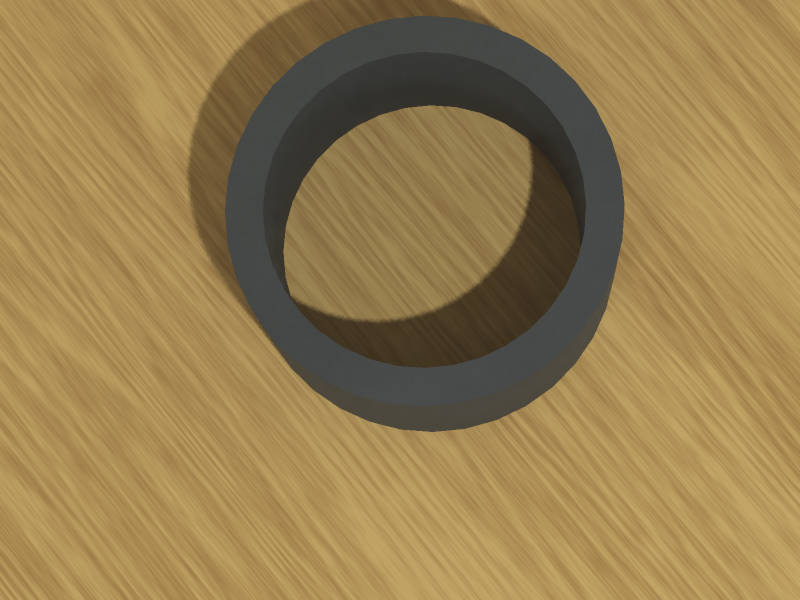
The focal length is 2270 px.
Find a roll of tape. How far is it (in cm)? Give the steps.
Pixel: (391, 83)
Endpoints: (372, 421), (472, 22)
Size in pixels = sqrt((472 - 372)^2 + (421 - 22)^2) = 411 px
True size: about 10.1 cm
Depth = focal length * true size / size in pixels = 2270 * 10.1 / 411 = 55.8 cm
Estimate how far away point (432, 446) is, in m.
0.571
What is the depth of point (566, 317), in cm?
52.6
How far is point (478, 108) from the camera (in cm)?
58.2
